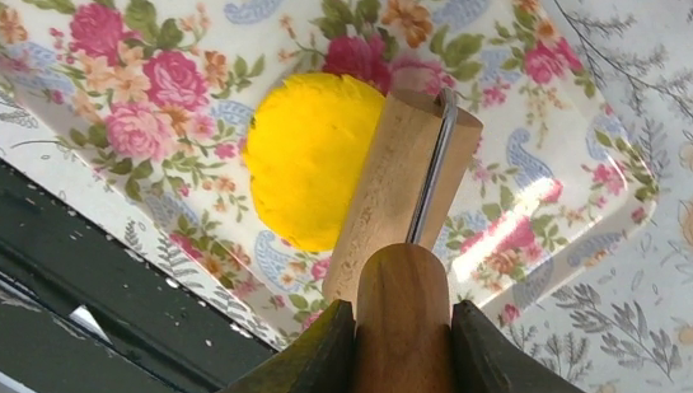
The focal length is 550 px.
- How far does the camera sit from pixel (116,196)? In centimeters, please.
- 31.1 centimeters
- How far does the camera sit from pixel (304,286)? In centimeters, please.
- 31.8 centimeters
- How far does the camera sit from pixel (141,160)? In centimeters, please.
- 30.0 centimeters
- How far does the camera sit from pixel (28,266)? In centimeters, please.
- 32.6 centimeters
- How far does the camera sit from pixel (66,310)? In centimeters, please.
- 33.3 centimeters
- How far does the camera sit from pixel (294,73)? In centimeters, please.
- 27.8 centimeters
